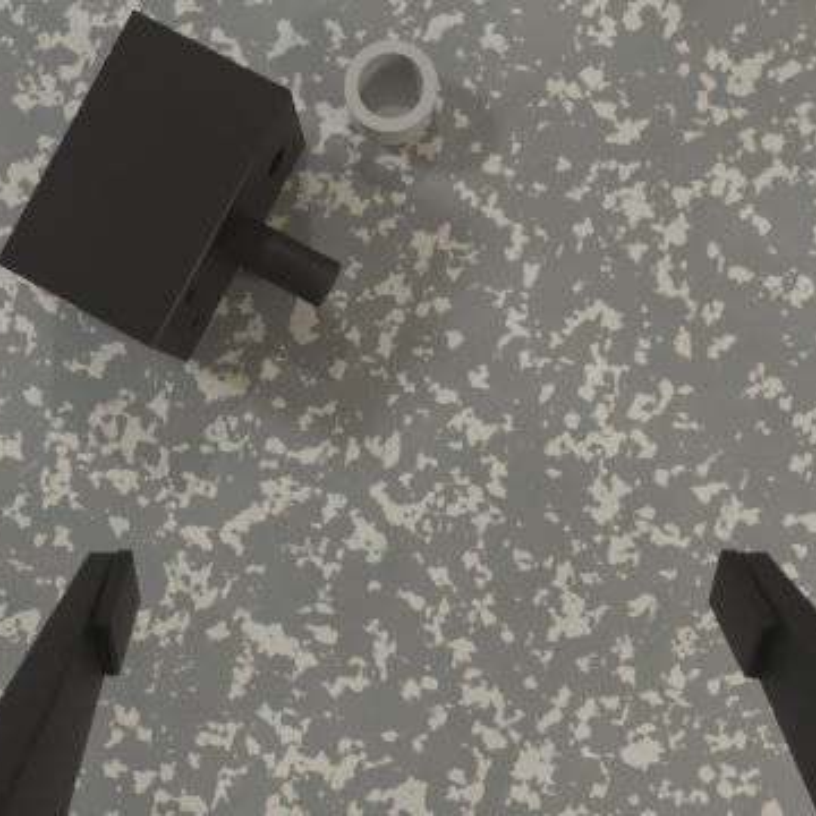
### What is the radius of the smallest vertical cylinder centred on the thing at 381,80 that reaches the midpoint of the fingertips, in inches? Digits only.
5.4

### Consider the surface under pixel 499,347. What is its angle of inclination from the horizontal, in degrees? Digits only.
0

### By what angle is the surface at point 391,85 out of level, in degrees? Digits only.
2

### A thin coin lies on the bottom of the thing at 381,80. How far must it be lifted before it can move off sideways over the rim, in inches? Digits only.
0.6

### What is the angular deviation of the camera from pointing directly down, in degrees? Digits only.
2

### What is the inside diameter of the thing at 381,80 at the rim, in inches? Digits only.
0.9

